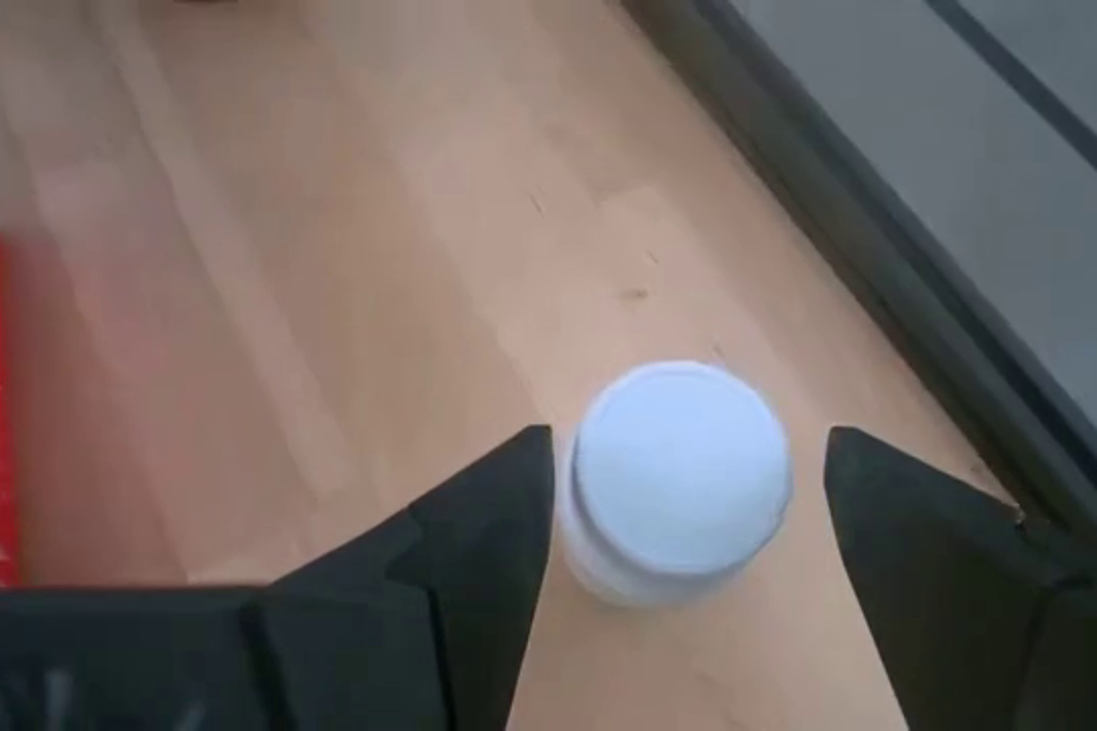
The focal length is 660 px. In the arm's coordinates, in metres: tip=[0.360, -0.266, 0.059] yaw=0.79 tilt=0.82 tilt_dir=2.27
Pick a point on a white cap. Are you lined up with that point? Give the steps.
White cap: at (679, 447)
Going straight down, the gripper lands at: (690, 476)
Error right in the image ~ -0.004 m
Error up in the image ~ 0.002 m
Image right, in the arm's axes = (cos(yaw), sin(yaw)) = (cos(0.79), sin(0.79)) = (0.704, 0.710)
Image up, in the arm's axes = (-sin(yaw), cos(yaw)) = (-0.710, 0.704)
Move = error right * image right + error up * image up = -0.004 * (0.704, 0.710) + 0.002 * (-0.710, 0.704) = (-0.004, -0.001) m
Target = tip + move = (0.360, -0.266) + (-0.004, -0.001) = (0.356, -0.267) m
Length of the move = sqrt((-0.004)**2 + (-0.001)**2) = 0.004 m
Lined up (within 0.02 m)? 0.004 < 0.02, so yes
